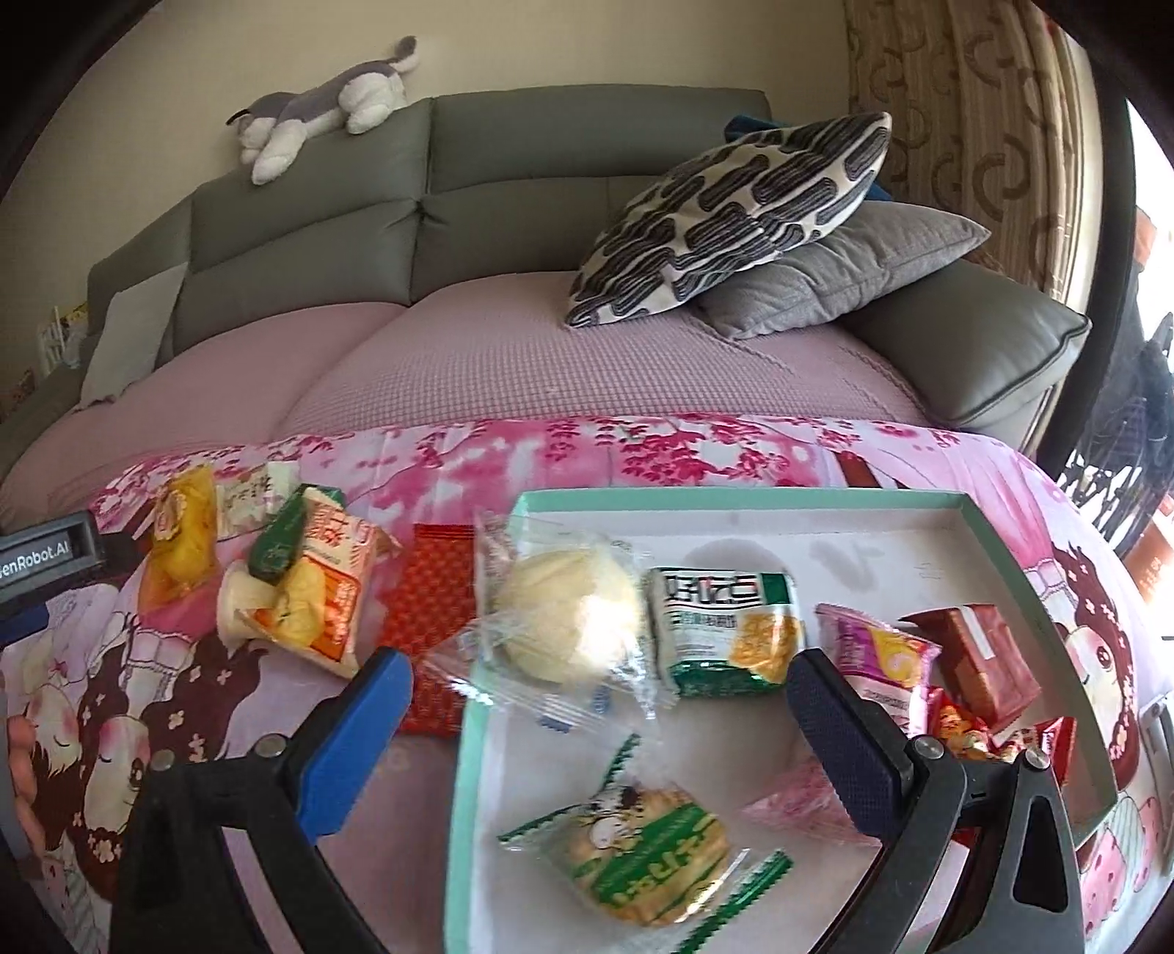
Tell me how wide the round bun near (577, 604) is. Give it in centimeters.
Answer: 4.5 centimeters
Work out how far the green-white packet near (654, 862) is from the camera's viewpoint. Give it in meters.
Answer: 0.107 meters
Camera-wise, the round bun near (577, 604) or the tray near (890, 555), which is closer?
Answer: The round bun
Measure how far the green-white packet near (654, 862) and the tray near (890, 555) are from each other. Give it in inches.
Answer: 8.4 inches
